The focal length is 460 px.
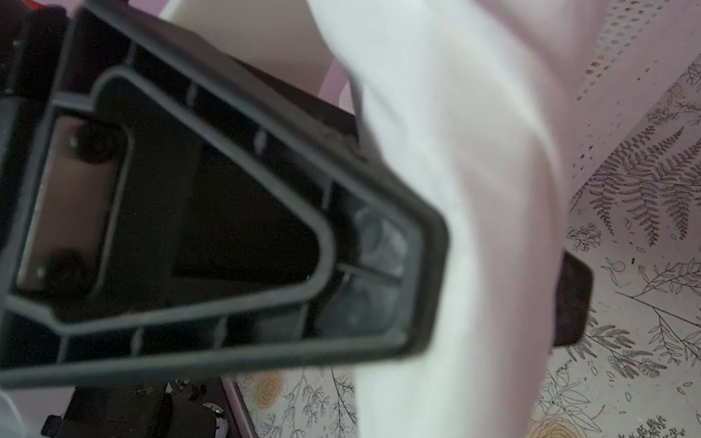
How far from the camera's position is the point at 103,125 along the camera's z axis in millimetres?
88

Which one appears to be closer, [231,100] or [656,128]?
[231,100]

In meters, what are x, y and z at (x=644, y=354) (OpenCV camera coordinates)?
(0.189, 0.081, 0.270)

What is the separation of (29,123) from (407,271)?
0.09 metres

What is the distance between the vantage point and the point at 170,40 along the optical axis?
7.7cm

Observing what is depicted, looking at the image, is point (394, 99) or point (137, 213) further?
point (137, 213)

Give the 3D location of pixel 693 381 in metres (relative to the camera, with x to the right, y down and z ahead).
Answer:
(0.204, 0.091, 0.246)

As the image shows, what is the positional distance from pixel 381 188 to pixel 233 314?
0.089ft

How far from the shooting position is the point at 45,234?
8.7 cm

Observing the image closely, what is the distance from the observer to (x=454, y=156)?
0.171 feet

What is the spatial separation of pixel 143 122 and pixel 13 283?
0.03 m

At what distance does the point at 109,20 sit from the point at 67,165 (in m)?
0.03

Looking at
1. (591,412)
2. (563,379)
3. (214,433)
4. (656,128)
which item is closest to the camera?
(591,412)

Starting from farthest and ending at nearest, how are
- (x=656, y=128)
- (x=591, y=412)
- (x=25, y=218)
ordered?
(x=656, y=128) > (x=591, y=412) > (x=25, y=218)

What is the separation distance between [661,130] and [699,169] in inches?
1.87

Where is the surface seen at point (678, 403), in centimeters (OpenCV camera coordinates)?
(19.4, 10.2, 24.6)

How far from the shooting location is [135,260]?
92 millimetres

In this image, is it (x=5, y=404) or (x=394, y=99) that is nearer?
(x=394, y=99)

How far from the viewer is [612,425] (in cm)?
26.4

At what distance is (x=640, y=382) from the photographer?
26.4 centimetres

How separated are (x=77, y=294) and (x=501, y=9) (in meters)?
0.08

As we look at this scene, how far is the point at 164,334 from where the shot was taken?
0.07 metres

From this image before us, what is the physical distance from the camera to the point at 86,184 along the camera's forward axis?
3.52 inches
